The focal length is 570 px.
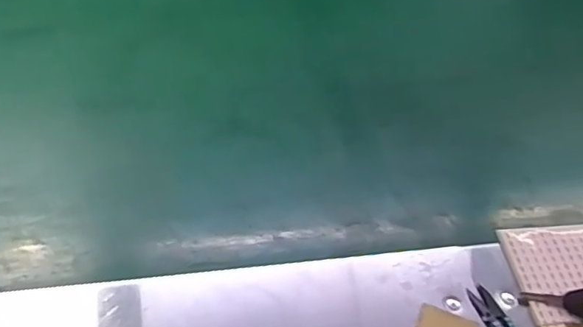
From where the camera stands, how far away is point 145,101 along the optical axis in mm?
730

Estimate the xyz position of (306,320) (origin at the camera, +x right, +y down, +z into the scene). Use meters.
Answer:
(0.013, 0.155, 0.565)

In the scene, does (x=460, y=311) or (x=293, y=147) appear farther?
(x=293, y=147)

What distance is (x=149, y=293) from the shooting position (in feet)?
1.854

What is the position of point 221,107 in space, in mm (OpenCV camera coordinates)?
(-96, -74, 745)

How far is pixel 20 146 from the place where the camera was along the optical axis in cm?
66.1

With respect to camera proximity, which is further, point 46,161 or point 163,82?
point 163,82

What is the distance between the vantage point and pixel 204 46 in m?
0.789

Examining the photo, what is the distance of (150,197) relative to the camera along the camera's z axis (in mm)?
670

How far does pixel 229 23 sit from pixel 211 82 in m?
0.113

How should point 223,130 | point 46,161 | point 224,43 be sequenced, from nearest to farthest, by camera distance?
point 46,161
point 223,130
point 224,43

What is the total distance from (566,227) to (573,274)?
0.199 feet

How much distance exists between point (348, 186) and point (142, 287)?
0.925 ft

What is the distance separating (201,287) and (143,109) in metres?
0.270

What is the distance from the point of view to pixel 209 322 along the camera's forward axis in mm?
554

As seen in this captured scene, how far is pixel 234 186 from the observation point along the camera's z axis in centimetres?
69.5

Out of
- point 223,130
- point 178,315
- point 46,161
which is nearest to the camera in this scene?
point 178,315

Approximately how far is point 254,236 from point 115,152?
0.209 m

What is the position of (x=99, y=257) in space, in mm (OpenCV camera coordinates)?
(-209, 102, 595)

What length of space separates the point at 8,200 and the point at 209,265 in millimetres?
251

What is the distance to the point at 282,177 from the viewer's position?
2.326 feet

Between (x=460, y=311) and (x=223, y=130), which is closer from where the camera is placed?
(x=460, y=311)

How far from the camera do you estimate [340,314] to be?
22.47 inches
